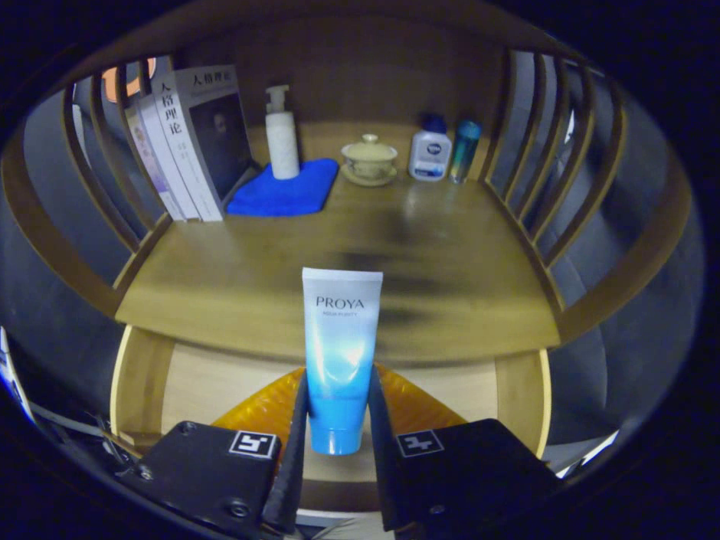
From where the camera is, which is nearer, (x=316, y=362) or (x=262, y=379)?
(x=316, y=362)

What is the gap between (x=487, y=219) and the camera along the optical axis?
315 mm

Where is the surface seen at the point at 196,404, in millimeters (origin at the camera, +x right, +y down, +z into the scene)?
(-217, 210, 226)

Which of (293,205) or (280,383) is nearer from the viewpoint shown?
(280,383)

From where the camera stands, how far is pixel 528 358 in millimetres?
222

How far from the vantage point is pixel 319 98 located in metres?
0.274

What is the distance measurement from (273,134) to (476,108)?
0.320m

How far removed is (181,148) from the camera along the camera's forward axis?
18.7cm

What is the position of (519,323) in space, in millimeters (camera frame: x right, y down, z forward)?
(162, 60, 204)

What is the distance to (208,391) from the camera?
0.244 m

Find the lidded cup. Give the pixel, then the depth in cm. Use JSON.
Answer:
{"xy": [369, 158], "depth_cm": 30.3}

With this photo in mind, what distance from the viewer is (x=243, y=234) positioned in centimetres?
27.5

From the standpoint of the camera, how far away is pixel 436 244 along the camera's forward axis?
0.273 meters

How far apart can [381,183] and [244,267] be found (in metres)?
0.232

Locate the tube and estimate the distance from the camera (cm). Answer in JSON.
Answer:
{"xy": [339, 352], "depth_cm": 12.2}

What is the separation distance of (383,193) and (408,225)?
8.5 cm

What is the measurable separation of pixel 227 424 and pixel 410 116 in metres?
0.435

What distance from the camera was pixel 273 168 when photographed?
334 millimetres

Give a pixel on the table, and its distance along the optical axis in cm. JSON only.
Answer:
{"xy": [457, 292], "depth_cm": 22.9}

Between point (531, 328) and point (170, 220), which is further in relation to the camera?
point (170, 220)
